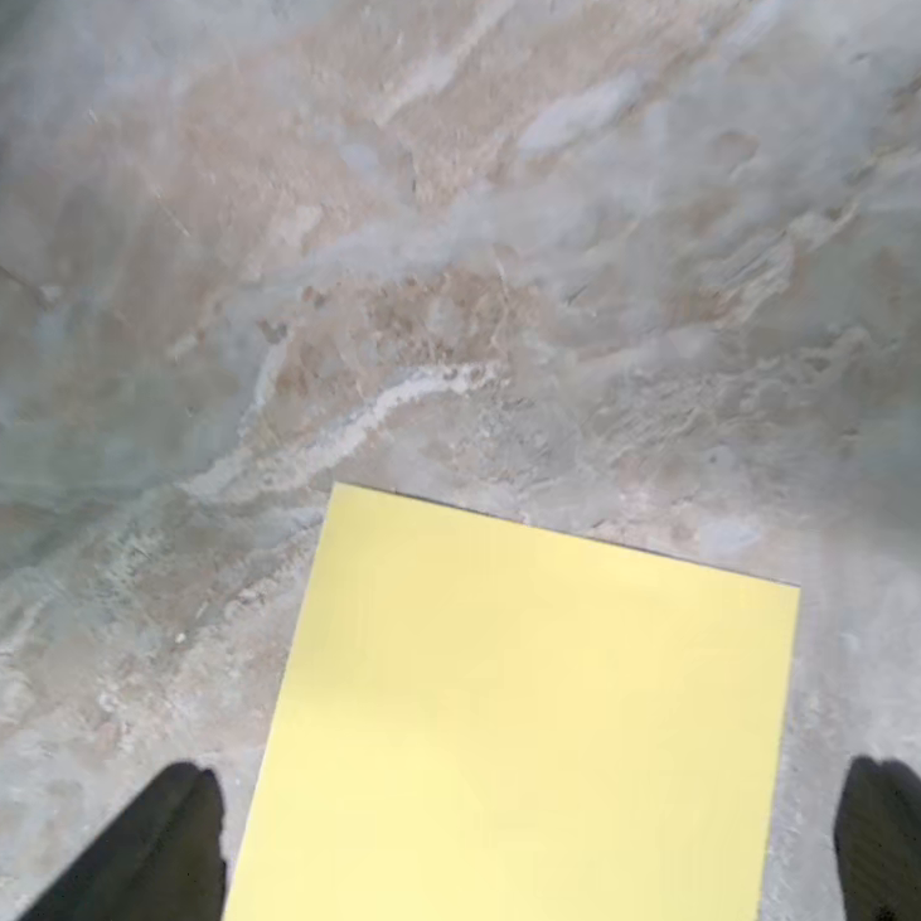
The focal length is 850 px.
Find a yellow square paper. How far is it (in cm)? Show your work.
Pixel: (493, 895)
Edges: (261, 774), (760, 886)
Span in the image = √((760 − 261)² + (886 − 774)²) = 511 px
Actual span ≈ 11.7 cm
Depth = focal length × actual span ÷ span in the image = 850 × 11.7 ÷ 511 = 19.5 cm
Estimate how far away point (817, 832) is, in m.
0.176
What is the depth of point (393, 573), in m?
0.215
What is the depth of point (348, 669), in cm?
21.1
